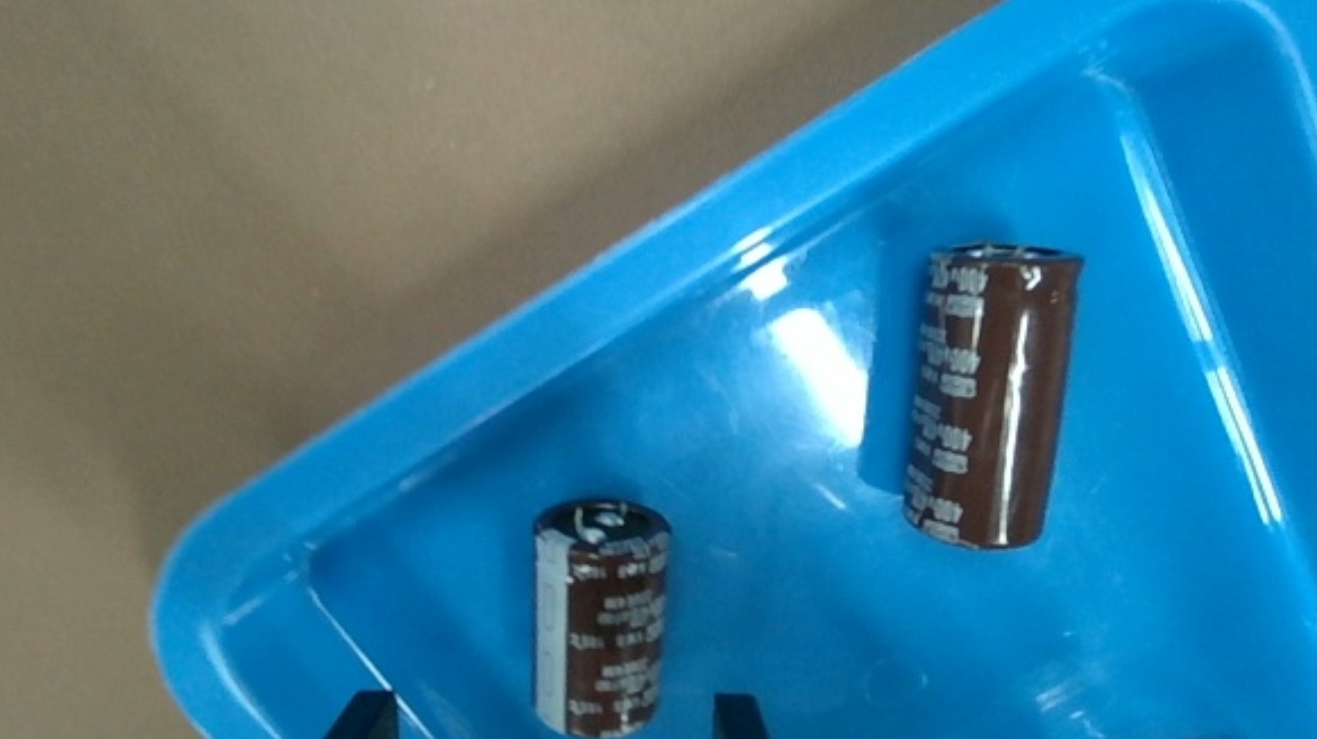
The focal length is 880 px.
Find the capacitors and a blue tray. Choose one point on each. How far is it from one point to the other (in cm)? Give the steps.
Capacitors: pixel (606, 619), depth ≈ 18.4 cm
Blue tray: pixel (624, 313), depth ≈ 16.4 cm
Gap across the image ≈ 6.1 cm
Depth gap = 18.4 - 16.4 = 2.0 cm
Total distance = sqrt(gap across the image^2 + depth gap^2) = sqrt(6.1^2 + 2.0^2) = 6.4 cm
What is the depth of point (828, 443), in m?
0.207
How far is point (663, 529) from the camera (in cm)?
19.0
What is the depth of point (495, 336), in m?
0.164
